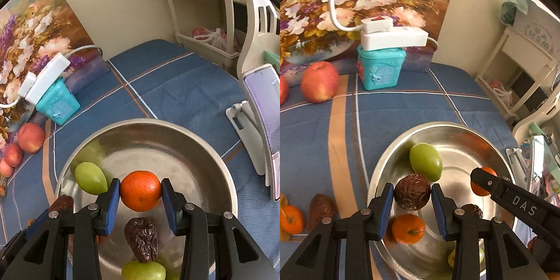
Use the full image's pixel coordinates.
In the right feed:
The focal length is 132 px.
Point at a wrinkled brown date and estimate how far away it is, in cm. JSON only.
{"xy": [412, 195], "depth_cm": 11.0}
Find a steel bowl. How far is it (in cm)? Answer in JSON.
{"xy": [452, 134], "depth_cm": 19.2}
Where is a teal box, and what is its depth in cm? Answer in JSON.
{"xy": [379, 67], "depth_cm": 18.5}
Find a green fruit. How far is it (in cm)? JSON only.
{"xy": [425, 162], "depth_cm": 15.2}
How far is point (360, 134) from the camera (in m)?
0.171
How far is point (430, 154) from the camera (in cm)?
15.4
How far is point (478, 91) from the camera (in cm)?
33.9
